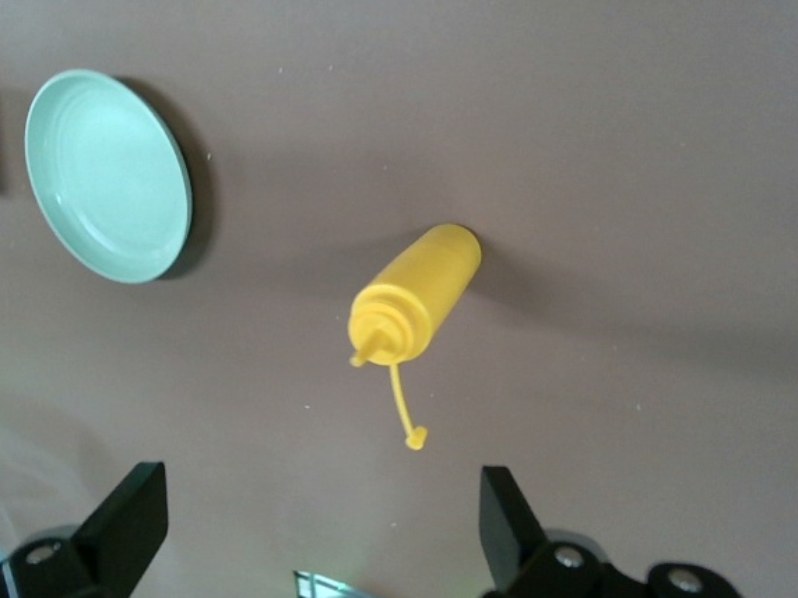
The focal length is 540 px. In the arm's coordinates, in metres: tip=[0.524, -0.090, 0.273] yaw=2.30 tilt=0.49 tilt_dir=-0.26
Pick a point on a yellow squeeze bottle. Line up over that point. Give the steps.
Yellow squeeze bottle: at (399, 310)
Spot straight below the gripper: (496, 235)
Error right in the picture ≈ -0.024 m
Error up in the picture ≈ -0.004 m
Picture right, in the arm's axes = (cos(yaw), sin(yaw)) = (cos(2.30), sin(2.30)) = (-0.666, 0.746)
Picture up, in the arm's axes = (-sin(yaw), cos(yaw)) = (-0.746, -0.666)
Move = error right * picture right + error up * picture up = -0.024 * (-0.666, 0.746) + (-0.004) * (-0.746, -0.666) = (0.019, -0.015) m
Target = tip + move = (0.524, -0.090) + (0.019, -0.015) = (0.543, -0.105) m
Distance to move = sqrt(0.019^2 + (-0.015)^2) = 0.024 m
Lined up already (within 0.02 m)? 0.024 >= 0.02, so no
